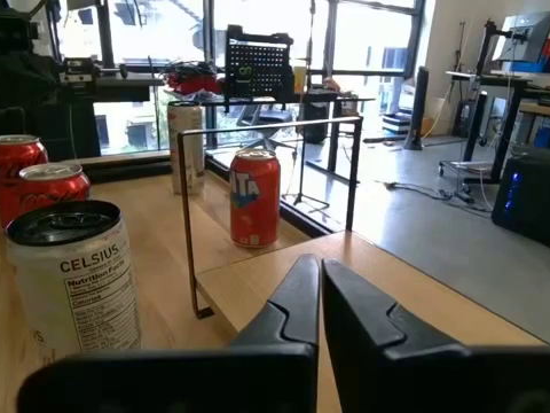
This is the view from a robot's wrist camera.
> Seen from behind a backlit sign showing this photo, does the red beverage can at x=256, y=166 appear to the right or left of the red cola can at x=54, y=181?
left
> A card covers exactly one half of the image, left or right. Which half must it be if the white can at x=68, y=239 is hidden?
left
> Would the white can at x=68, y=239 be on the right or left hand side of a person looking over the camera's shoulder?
left
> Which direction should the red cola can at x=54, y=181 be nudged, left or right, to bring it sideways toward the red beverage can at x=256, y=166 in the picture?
right
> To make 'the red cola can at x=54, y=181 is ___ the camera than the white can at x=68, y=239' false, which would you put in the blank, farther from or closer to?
closer to
